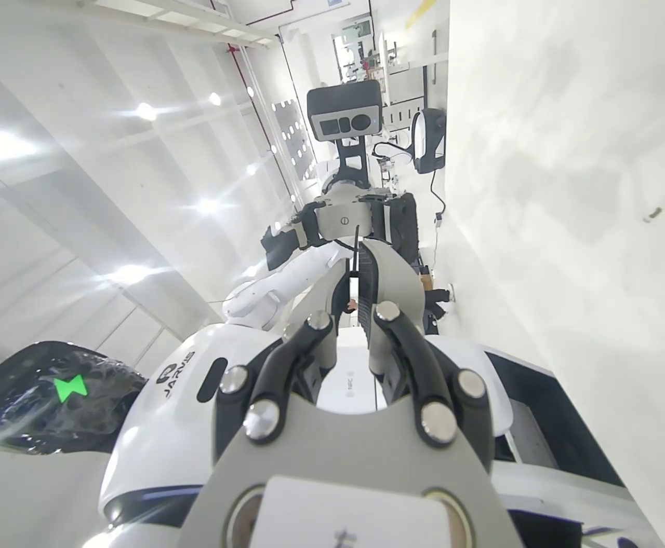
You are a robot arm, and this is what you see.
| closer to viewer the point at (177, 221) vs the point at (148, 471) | point at (148, 471) |
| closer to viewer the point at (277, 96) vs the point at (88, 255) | point at (88, 255) |
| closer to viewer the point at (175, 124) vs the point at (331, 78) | point at (175, 124) |
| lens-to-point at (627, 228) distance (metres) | 0.16 |
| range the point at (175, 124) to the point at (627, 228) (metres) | 5.91 |
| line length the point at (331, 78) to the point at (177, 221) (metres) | 4.80 |
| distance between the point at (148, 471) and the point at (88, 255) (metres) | 4.58 |
